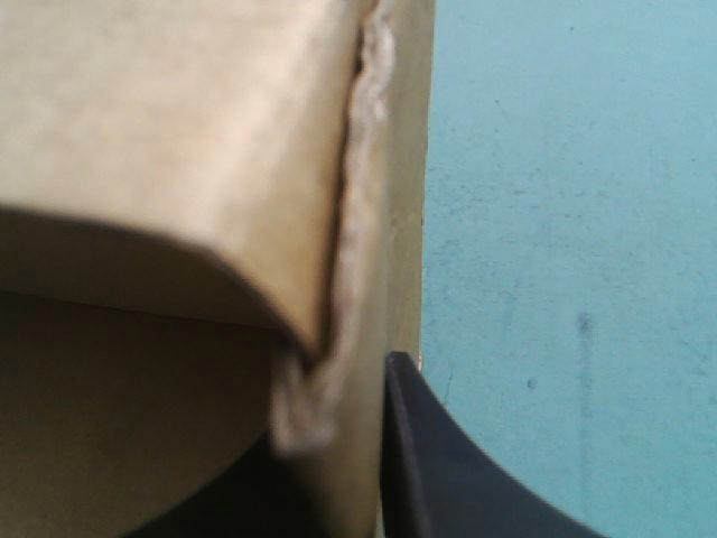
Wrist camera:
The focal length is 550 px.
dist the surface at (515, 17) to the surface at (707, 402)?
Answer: roughly 267 mm
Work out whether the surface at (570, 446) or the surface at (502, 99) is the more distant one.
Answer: the surface at (502, 99)
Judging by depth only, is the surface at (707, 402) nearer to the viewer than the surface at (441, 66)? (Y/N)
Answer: Y
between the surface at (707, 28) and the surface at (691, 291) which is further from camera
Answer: the surface at (707, 28)
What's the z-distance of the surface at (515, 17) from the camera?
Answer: roughly 375 mm
